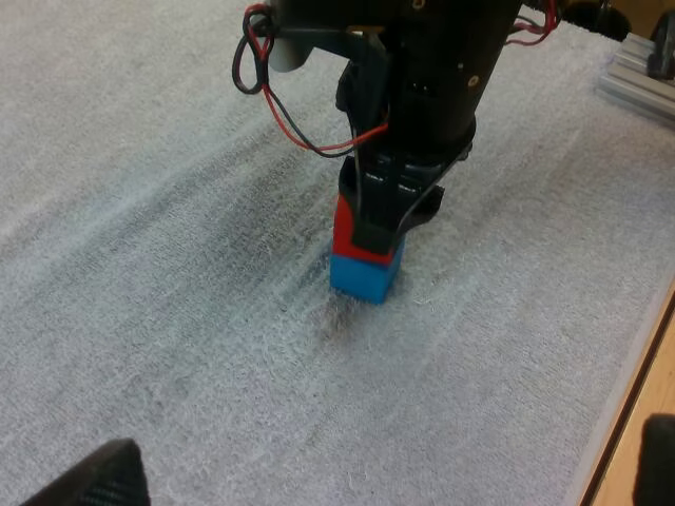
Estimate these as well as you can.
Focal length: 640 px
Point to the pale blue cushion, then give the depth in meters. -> I can't find the pale blue cushion in this picture.
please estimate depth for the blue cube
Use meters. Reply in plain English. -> It's roughly 0.431 meters from the lens.
